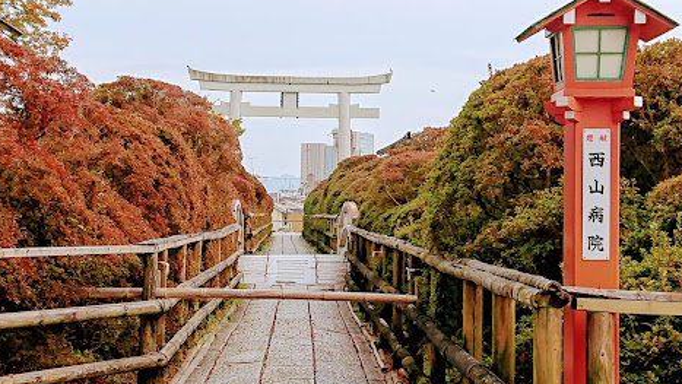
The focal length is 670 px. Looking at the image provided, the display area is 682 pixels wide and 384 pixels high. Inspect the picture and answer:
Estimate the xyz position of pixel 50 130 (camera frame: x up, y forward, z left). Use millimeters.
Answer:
(527, 5634, 2493)

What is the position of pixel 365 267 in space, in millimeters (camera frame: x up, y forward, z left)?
(-975, 8668, -314)

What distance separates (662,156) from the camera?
4437 millimetres

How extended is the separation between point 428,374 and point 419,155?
6.93 meters

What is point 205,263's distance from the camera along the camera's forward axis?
7860 millimetres

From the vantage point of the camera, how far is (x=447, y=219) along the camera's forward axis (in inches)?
180

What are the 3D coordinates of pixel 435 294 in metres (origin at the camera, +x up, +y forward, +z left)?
(-0.72, 4.78, -0.66)

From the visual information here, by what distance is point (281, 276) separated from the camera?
1161 cm

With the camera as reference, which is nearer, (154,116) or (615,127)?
(615,127)

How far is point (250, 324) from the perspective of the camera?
8032 millimetres

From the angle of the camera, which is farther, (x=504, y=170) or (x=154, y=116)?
(x=154, y=116)

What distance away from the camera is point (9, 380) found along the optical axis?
399cm

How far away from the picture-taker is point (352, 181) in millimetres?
17631

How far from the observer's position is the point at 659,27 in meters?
2.78

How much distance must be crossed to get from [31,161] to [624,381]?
13.7ft

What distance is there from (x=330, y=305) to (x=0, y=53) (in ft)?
18.9

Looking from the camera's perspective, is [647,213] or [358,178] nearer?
[647,213]

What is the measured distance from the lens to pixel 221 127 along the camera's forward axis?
12.7 metres

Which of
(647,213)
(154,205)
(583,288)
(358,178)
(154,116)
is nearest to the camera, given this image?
(583,288)

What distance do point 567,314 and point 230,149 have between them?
10684 millimetres

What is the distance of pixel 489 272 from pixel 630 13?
1.46 m

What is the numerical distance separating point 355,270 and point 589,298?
8.06m

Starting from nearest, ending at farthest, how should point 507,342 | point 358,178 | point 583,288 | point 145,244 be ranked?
point 583,288 → point 507,342 → point 145,244 → point 358,178
